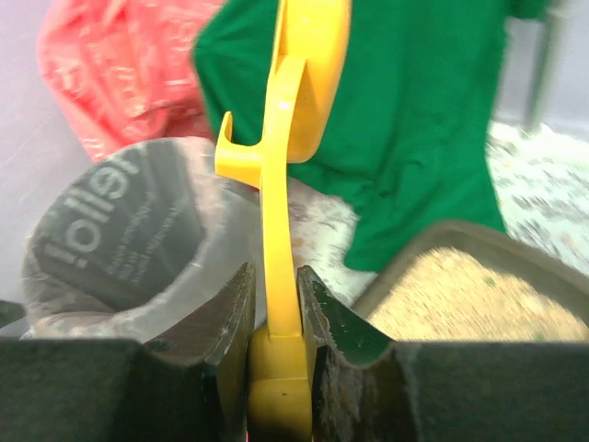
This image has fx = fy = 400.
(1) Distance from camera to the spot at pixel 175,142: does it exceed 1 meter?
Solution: Nope
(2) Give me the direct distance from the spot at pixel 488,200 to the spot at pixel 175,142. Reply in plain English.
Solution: The 3D distance between the spot at pixel 488,200 and the spot at pixel 175,142 comes to 0.458 meters.
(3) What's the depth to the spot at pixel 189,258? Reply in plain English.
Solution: From the viewpoint of this photo, the spot at pixel 189,258 is 0.549 meters away.
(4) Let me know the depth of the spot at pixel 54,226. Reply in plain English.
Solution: In camera coordinates, the spot at pixel 54,226 has a depth of 0.428 meters.
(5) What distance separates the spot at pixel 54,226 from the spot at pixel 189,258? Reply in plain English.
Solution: The spot at pixel 189,258 lies at a distance from the spot at pixel 54,226 of about 0.175 meters.
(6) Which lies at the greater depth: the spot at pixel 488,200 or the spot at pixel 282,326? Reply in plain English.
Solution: As for the spot at pixel 488,200 and the spot at pixel 282,326, the farther away is the spot at pixel 488,200.
